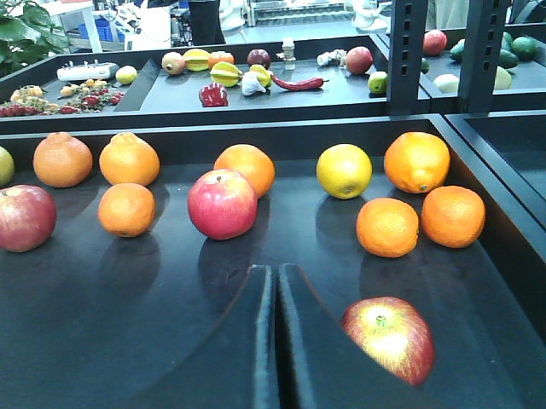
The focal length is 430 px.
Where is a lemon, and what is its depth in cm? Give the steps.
Position in the image: (344, 165)
Endpoints: (316, 171), (371, 171)
Apparent size = 371 − 316 = 55 px
Physical size ≈ 8.1 cm
Distance from the camera = focal length × physical size ÷ apparent size = 430 × 8.1 ÷ 55 = 63.3 cm
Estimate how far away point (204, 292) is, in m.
0.509
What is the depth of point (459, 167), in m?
0.615
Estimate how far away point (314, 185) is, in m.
0.725
